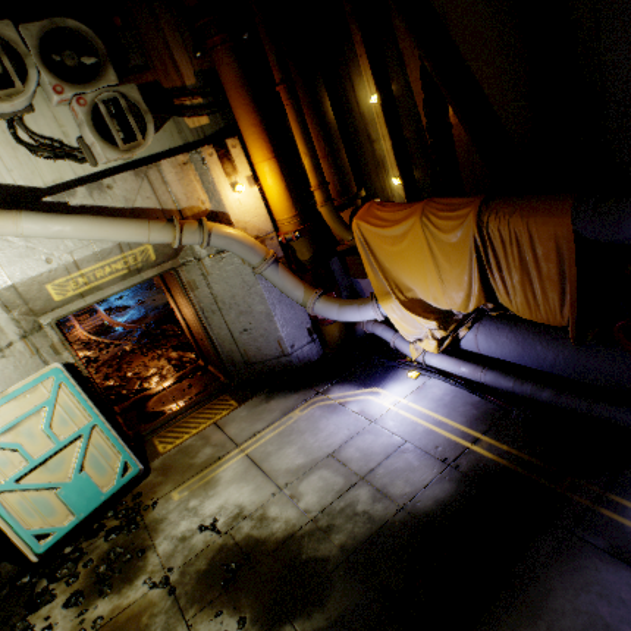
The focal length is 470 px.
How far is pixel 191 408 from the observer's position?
872 centimetres

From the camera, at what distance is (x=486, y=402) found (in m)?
5.93

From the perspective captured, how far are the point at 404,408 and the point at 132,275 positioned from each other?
4.70 m

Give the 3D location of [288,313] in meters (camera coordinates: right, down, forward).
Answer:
(-0.43, -0.04, 8.49)

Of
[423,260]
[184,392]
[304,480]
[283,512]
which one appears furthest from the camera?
[184,392]

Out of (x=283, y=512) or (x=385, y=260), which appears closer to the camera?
(x=283, y=512)

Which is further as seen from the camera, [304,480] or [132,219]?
[132,219]

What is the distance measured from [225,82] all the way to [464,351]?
17.8 feet

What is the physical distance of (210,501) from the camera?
6.29m

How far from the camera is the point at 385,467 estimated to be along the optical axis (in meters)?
5.59

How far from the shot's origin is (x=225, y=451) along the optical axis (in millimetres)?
7230

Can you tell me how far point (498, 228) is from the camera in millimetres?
5220

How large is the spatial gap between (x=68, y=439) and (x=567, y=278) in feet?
21.8

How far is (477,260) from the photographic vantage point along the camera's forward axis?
569cm

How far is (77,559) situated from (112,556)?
54cm

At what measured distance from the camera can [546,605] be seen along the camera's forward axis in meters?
3.48

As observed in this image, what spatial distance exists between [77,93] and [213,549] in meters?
5.82

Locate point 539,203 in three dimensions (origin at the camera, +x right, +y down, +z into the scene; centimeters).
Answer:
(241, -121, 477)

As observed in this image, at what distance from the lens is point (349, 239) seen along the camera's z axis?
7838mm

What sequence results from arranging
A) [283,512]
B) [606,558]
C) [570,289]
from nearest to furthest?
[606,558], [570,289], [283,512]

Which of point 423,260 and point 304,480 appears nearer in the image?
point 304,480

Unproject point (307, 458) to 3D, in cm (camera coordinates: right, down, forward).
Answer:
(-7, 191, 632)

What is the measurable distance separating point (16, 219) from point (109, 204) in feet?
3.70
